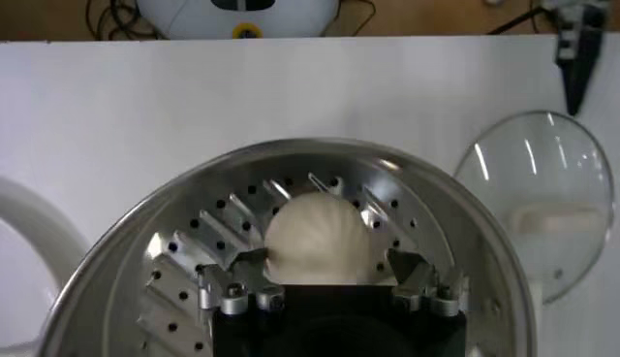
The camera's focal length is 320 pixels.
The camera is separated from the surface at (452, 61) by 428 millimetres.
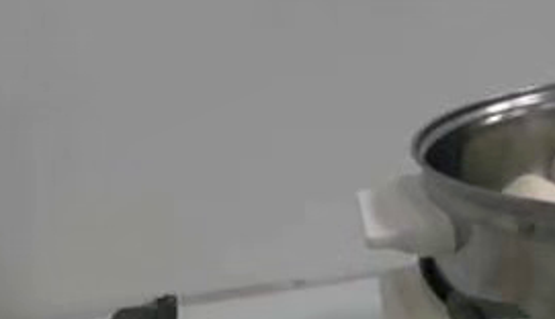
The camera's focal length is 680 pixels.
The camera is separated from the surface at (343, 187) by 722 millimetres.
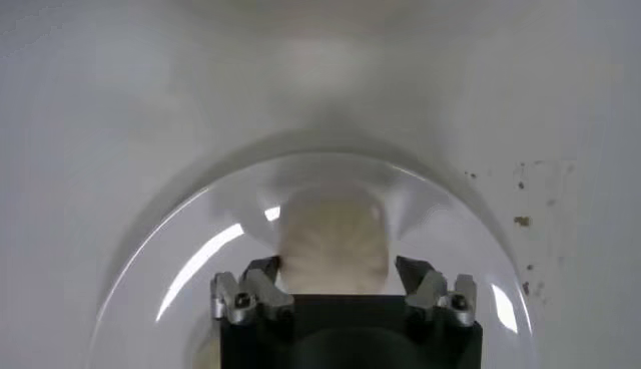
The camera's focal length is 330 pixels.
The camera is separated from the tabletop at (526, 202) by 270 millimetres.
